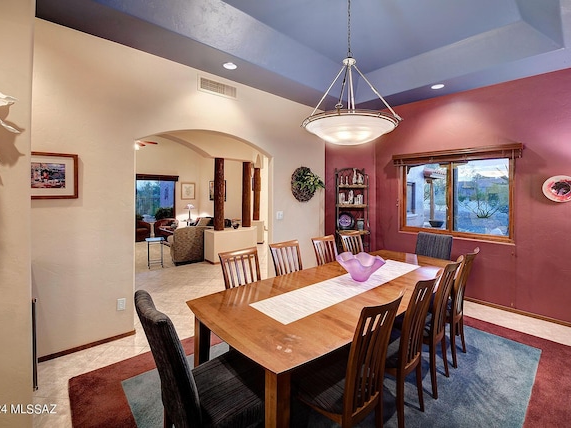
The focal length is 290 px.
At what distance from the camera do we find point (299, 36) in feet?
11.1

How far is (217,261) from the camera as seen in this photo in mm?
6025

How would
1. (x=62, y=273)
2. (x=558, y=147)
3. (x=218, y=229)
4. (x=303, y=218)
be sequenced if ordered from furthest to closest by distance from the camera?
1. (x=218, y=229)
2. (x=303, y=218)
3. (x=558, y=147)
4. (x=62, y=273)

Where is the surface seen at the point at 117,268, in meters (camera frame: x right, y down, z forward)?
(-1.67, 0.54, 2.91)

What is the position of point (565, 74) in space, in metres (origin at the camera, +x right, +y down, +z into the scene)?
(3.13, -1.56, 3.16)

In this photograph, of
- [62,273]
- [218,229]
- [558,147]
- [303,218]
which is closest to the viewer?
[62,273]

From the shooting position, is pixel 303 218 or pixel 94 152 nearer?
pixel 94 152

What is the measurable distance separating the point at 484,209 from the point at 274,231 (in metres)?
2.94

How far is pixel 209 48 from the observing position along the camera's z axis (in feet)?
9.41

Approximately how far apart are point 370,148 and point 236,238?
3.35 m

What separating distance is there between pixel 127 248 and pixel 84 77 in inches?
64.2

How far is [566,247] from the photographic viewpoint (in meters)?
3.21

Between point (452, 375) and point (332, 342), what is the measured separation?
1601 millimetres

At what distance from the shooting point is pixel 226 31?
9.54 ft

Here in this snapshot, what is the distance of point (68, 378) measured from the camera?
2321mm

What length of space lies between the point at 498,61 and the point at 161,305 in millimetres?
4917

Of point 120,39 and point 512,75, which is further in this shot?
point 512,75

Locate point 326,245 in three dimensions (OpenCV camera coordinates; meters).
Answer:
(0.49, 0.37, 3.41)

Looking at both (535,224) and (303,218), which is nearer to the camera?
(535,224)

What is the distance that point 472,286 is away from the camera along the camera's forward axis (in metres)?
3.95

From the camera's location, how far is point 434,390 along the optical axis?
206 cm

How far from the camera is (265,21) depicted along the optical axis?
10.1 feet

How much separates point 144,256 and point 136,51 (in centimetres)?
511
